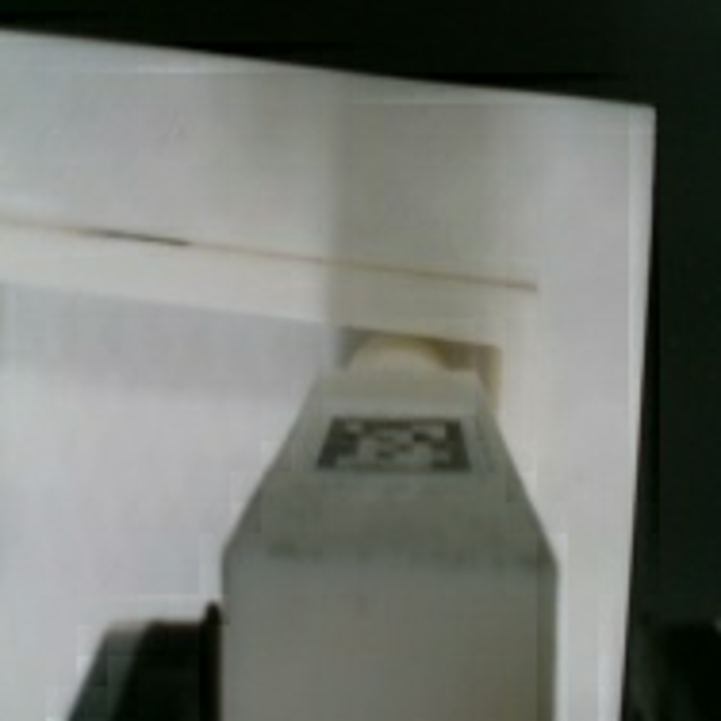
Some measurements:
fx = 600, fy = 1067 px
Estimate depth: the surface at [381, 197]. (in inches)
4.6 inches.

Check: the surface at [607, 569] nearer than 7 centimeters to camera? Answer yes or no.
No.

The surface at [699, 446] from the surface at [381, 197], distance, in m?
0.085 meters.

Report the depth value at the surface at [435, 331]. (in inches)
4.6 inches.

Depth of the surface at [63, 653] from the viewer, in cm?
15.4 centimeters.

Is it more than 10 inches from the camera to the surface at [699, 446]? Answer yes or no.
No.

